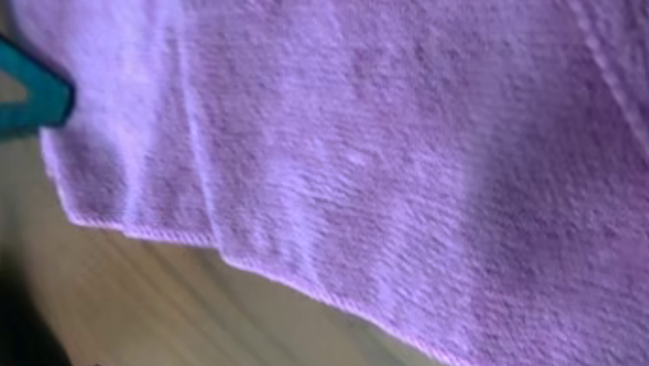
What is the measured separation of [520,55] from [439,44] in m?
0.018

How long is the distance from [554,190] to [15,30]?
0.900ft

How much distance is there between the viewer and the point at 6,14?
1.025ft

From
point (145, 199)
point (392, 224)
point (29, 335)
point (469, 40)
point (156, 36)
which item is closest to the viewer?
point (469, 40)

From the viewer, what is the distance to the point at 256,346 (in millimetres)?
200

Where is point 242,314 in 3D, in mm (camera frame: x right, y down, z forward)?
(-26, 43, 202)

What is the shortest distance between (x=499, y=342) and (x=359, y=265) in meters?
0.040

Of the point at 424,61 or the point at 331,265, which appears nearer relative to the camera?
the point at 424,61

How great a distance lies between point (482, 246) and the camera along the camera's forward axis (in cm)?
11.1

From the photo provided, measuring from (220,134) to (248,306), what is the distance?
58 mm

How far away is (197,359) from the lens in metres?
0.236

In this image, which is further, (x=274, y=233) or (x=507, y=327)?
(x=274, y=233)

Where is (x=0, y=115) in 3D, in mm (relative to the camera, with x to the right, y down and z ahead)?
(-119, -25, 242)

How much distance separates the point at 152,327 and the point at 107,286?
45 millimetres

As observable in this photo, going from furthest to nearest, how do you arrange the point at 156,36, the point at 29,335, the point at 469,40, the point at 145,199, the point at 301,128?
the point at 29,335 > the point at 145,199 > the point at 156,36 > the point at 301,128 > the point at 469,40

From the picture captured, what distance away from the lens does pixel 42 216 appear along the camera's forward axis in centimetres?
35.4

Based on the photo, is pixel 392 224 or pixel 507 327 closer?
pixel 507 327

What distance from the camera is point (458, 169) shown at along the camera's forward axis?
0.114 m

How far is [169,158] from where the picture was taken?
205mm

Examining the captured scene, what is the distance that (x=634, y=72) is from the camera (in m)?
0.084

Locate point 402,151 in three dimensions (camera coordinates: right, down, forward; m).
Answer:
(0.017, -0.007, 0.125)

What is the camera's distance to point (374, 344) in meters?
0.152

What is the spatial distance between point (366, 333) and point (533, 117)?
77 mm
